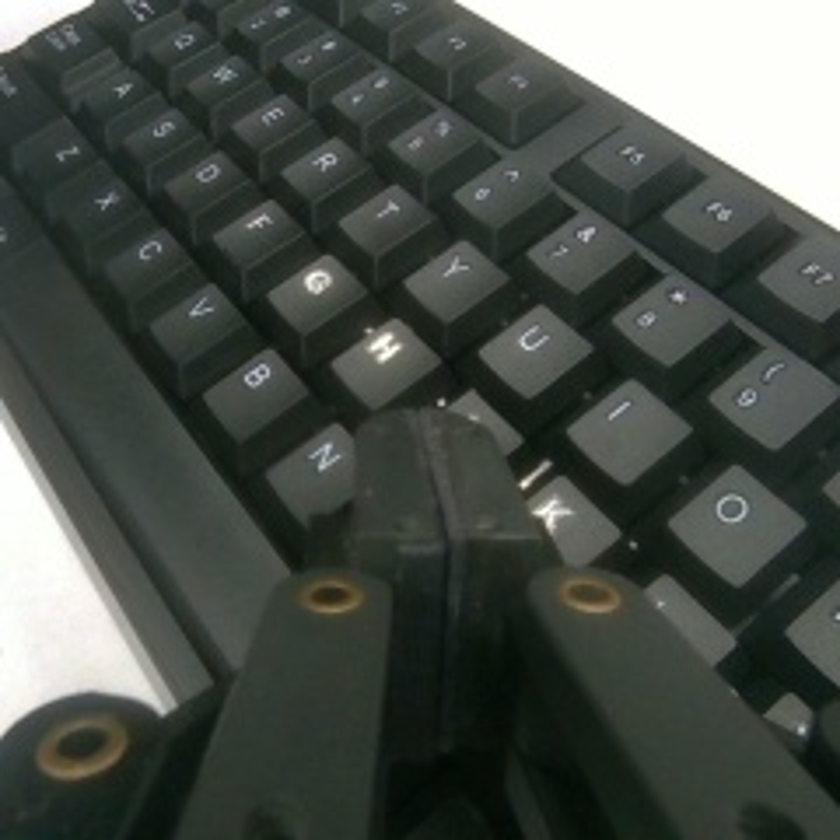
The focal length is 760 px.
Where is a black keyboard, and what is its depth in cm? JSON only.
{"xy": [281, 218], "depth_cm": 14.0}
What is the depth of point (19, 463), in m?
0.146
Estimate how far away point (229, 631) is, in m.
0.104
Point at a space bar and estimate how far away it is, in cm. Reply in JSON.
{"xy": [211, 565], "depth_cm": 11.1}
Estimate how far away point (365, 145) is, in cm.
14.9
